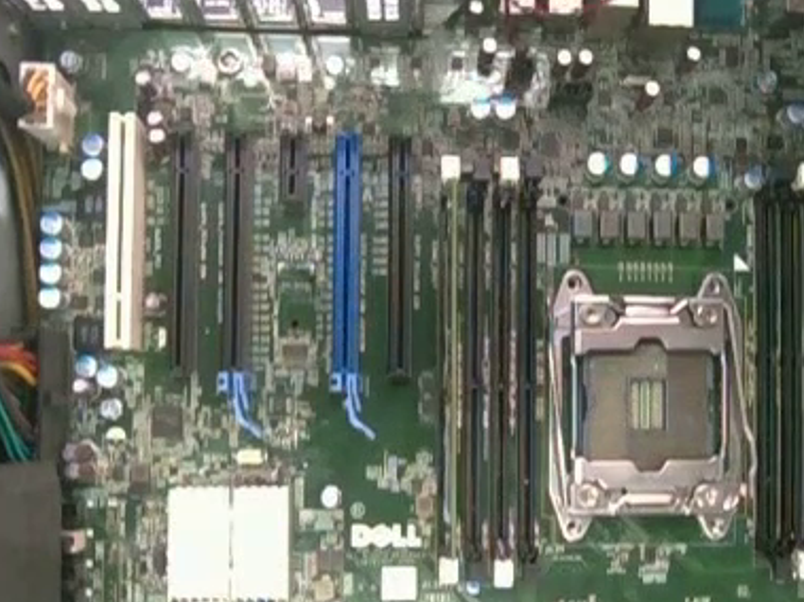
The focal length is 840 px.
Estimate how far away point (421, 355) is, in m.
0.322
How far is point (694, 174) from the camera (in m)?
0.324
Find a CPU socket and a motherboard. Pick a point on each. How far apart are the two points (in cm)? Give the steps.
CPU socket: at (652, 439), depth ≈ 32.3 cm
Motherboard: at (469, 329), depth ≈ 32.2 cm
Gap across the image ≈ 8.2 cm
Depth gap = 32.3 - 32.2 = 0.1 cm
Distance = √(gap across the image² + depth gap²) = √(8.2² + 0.1²) = 8.2 cm
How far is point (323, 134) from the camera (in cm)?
32.2
